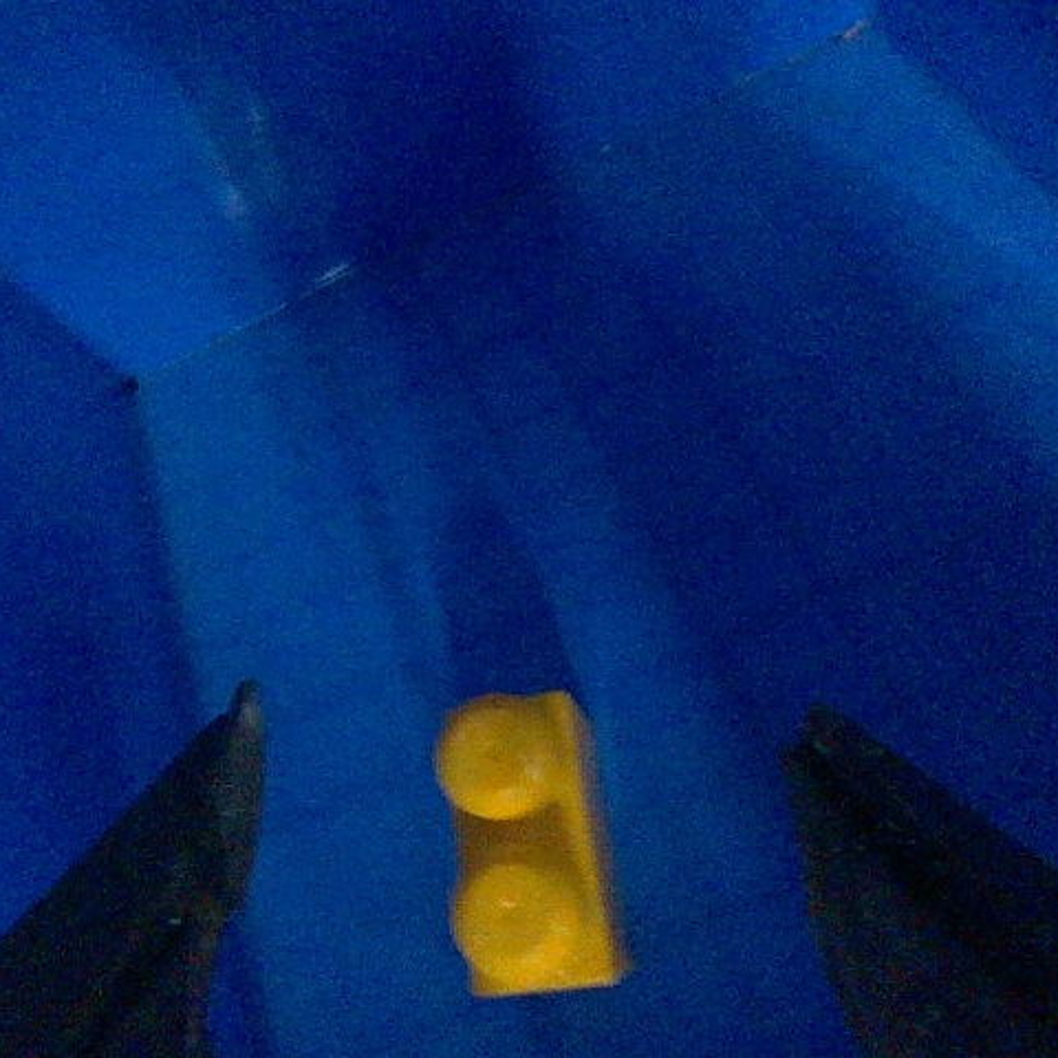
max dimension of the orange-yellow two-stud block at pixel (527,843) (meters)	0.06
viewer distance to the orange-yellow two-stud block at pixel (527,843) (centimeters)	20
